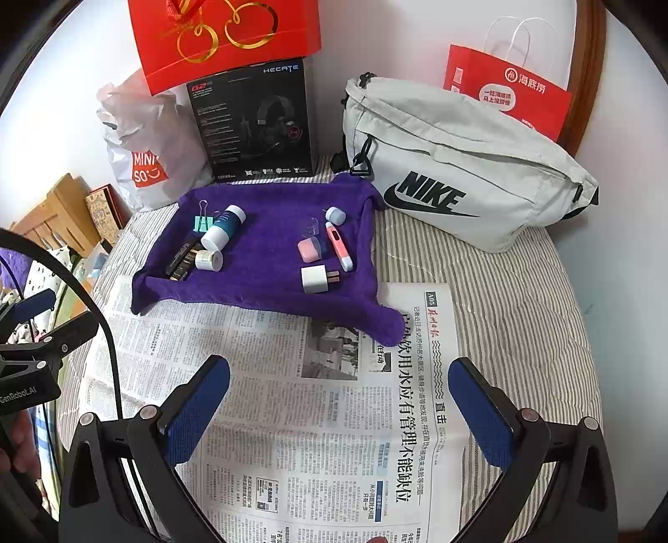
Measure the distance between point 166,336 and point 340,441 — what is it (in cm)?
26.3

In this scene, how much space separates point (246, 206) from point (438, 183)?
31.1 cm

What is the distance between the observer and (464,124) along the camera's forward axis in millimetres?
285

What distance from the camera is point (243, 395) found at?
24.9 centimetres

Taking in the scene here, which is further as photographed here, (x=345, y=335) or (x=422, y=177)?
(x=422, y=177)

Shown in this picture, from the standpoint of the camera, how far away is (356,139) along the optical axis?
33.5 centimetres

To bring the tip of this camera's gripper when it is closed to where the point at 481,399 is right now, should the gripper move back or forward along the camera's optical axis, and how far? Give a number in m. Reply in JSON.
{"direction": "back", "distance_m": 0.055}

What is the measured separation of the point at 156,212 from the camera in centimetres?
44.2

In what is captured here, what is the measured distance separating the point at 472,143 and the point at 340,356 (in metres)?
0.329

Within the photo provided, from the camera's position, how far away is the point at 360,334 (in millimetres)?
289

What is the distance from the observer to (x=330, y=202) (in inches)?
15.57

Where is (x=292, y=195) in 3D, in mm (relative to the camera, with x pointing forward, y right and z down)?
(398, -77, -146)

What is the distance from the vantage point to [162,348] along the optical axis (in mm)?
279

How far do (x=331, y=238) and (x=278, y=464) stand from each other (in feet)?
0.939

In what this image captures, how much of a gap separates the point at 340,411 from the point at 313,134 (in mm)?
462

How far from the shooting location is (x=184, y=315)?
0.306 meters

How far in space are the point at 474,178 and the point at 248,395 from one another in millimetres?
381

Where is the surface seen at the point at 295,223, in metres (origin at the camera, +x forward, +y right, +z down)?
(0.386, -0.068, -0.094)

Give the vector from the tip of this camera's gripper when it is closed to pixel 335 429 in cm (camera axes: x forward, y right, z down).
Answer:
(9.7, -0.5, 10.8)

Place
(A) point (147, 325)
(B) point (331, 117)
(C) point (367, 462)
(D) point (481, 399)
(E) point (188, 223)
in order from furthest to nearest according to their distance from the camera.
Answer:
(B) point (331, 117) → (E) point (188, 223) → (A) point (147, 325) → (C) point (367, 462) → (D) point (481, 399)

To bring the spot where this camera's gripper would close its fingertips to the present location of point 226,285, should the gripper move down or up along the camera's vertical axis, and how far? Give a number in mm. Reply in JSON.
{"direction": "up", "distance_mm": 35}

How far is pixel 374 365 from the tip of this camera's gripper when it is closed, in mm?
153

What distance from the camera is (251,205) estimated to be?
411 mm

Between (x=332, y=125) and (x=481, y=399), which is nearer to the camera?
(x=481, y=399)

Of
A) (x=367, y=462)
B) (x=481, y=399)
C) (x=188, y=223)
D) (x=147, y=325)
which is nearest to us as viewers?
(x=481, y=399)

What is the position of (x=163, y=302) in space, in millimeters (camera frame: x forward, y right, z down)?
(319, -264, 27)

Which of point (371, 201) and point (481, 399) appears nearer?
point (481, 399)
